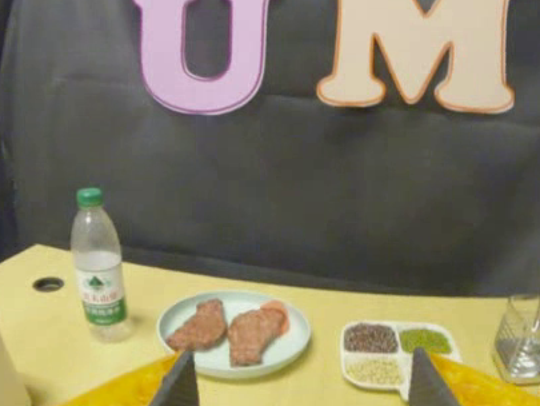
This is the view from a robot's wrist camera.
Determine whether the surface at (264, 44) or the surface at (398, 333) is closer to the camera.
The surface at (398, 333).

Let me know whether the surface at (399, 333) is farther from the camera than 100 cm.
No.

Please report the distance between the lens and the surface at (14, 176).
89.1 cm.

Range to the surface at (274, 35)?
73.9 cm.

please estimate depth for the surface at (411, 51)
69.5 cm.

Judging from the image, how far is the surface at (14, 176) from the surface at (411, 51)?
89.6 cm.

